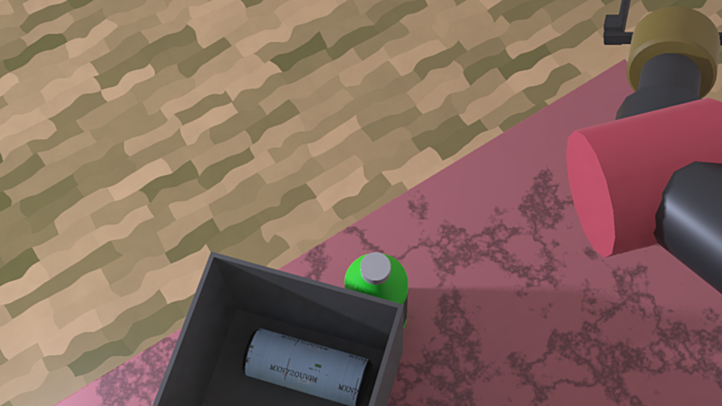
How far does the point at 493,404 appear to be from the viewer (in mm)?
1170

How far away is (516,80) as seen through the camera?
2111 mm

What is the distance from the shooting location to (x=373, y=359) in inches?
46.89

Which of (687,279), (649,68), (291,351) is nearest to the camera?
(649,68)

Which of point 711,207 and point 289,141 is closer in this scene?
point 711,207

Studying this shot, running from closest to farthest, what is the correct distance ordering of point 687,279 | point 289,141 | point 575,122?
point 687,279 → point 575,122 → point 289,141

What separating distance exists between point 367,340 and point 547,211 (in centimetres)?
26.8

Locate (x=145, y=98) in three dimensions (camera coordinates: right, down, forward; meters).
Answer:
(-0.426, -0.206, 2.118)

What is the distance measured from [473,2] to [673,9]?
1.251 meters

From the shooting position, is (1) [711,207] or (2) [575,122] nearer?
(1) [711,207]

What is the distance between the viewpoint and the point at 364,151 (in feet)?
6.751

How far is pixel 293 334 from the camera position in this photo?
47.45 inches

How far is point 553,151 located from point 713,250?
20.71 inches

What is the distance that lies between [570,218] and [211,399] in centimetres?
46.1

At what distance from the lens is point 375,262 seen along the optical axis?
3.506 feet

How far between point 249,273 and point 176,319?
2.918 feet

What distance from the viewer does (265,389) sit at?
1.181 meters

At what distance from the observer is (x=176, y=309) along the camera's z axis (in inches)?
76.38

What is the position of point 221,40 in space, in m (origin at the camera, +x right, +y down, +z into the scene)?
(-0.283, -0.328, 2.167)

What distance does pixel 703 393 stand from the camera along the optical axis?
3.833ft

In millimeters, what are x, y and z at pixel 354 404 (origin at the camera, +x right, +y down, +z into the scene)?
(-7, 215, 1139)

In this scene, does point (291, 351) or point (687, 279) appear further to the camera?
point (687, 279)

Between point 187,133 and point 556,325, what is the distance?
1.077 metres
